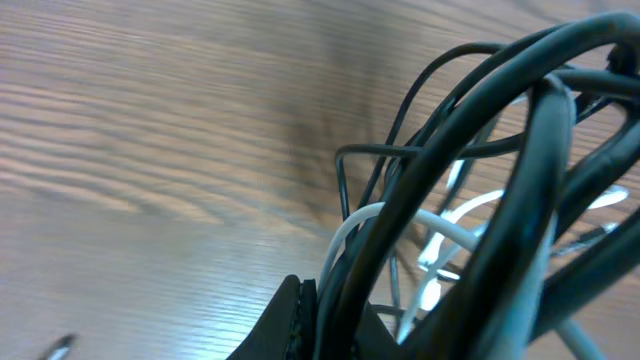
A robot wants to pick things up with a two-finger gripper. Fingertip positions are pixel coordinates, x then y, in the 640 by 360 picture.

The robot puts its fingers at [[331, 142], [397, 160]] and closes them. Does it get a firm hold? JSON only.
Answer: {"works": false, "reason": "slips"}

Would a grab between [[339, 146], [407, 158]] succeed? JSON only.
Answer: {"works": false, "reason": "slips"}

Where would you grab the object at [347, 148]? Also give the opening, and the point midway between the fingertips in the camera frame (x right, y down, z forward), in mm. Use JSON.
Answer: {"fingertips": [[367, 170], [372, 133]], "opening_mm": 30, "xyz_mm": [37, -22, 252]}

